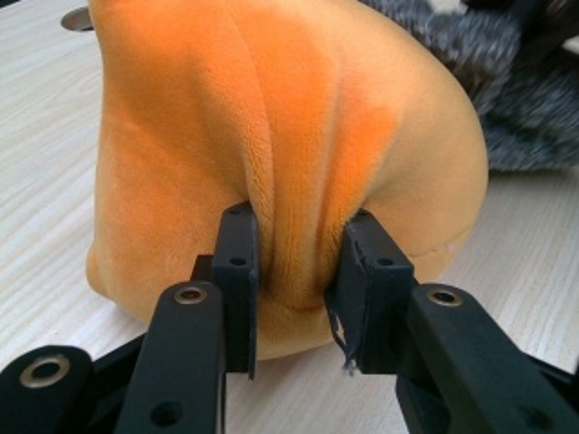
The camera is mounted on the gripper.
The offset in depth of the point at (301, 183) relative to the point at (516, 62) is -6.6 centimetres.
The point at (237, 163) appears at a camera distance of 9.3 centimetres.
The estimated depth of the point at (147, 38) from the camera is 10.4 centimetres.
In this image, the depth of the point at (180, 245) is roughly 10.2 centimetres.
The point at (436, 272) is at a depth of 13.2 centimetres.
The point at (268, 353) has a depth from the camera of 10.6 centimetres.
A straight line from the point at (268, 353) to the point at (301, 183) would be 4.8 centimetres long.
